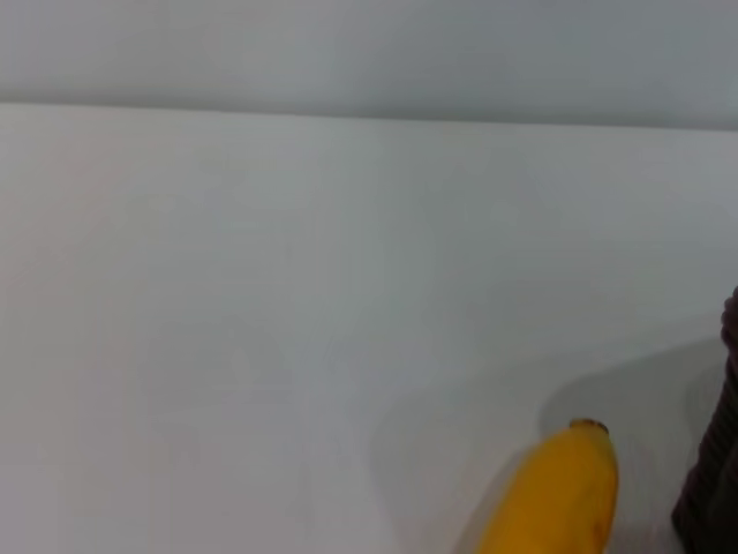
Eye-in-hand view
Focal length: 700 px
**Question:** Need depth of the point at (128, 409) from the camera.
**Answer:** Approximately 30.4 cm.

**Question:** Need depth of the point at (442, 433) from the camera.
**Answer:** Approximately 31.8 cm.

**Question:** Need depth of the point at (474, 532) from the camera.
**Answer:** Approximately 28.7 cm.

**Question:** Need depth of the point at (437, 403) from the camera.
**Answer:** Approximately 32.9 cm.

**Question:** Need depth of the point at (118, 439) from the camera.
**Answer:** Approximately 29.4 cm.

**Question:** Need depth of the point at (66, 402) from the camera.
**Answer:** Approximately 30.2 cm.

**Question:** Say the depth of the point at (120, 339).
**Answer:** Its depth is about 32.9 cm.

